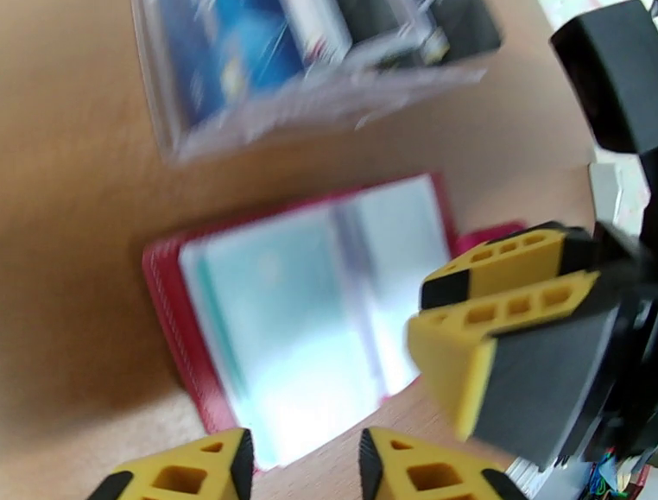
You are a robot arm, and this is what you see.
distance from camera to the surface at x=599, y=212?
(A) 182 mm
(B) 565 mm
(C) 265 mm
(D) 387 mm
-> (D) 387 mm
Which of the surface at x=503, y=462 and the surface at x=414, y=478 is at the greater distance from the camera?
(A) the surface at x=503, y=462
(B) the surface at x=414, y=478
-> (A) the surface at x=503, y=462
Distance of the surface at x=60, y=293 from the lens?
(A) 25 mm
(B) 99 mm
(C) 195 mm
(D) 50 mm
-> (B) 99 mm
